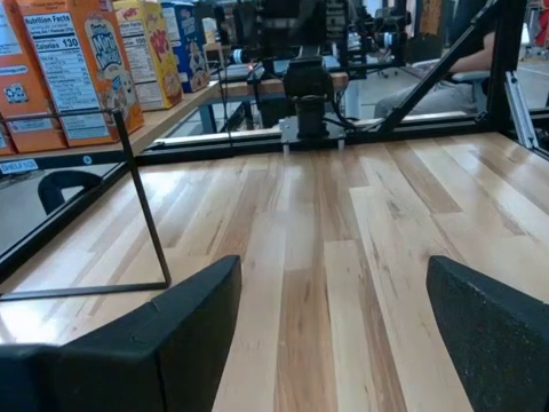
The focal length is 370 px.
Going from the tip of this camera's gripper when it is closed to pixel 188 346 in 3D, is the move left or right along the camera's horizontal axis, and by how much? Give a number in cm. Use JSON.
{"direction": "left", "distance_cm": 3.6}

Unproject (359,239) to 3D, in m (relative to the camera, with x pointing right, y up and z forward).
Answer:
(0.099, -0.039, 0.421)

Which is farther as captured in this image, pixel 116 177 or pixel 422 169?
pixel 116 177

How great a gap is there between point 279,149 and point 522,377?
0.705 meters

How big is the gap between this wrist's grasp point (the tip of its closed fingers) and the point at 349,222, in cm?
36.0

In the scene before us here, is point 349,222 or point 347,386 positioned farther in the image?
point 349,222

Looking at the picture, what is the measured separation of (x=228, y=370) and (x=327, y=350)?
77 mm

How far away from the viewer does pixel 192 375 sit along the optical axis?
0.074 m

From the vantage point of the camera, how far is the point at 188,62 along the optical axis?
0.573 metres

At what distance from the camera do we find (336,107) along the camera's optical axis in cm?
71.3

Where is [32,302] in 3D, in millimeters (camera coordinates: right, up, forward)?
(-248, -99, 399)

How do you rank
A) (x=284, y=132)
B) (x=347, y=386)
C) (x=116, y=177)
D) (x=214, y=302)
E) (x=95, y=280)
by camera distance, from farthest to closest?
(x=284, y=132) > (x=116, y=177) > (x=95, y=280) > (x=347, y=386) > (x=214, y=302)

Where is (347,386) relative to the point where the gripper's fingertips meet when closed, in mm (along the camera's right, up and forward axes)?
(32, -106, 146)

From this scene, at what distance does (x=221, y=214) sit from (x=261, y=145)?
26.7cm

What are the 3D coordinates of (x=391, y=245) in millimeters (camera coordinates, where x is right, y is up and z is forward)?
(131, -44, 402)

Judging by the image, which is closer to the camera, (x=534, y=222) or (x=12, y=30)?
(x=12, y=30)

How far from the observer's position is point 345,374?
0.863ft

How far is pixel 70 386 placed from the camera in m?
0.043

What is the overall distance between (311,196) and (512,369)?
48.2cm

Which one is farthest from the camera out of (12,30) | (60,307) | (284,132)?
(284,132)

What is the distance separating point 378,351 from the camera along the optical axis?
0.276 m

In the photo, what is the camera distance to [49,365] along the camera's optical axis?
40mm

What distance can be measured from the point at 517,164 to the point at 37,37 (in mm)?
622

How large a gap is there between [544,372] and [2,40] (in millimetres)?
387

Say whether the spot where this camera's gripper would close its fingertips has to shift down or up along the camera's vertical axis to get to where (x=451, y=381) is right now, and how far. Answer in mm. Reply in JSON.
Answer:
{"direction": "down", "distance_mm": 101}

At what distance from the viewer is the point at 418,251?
15.12 inches

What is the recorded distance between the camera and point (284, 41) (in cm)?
49.2
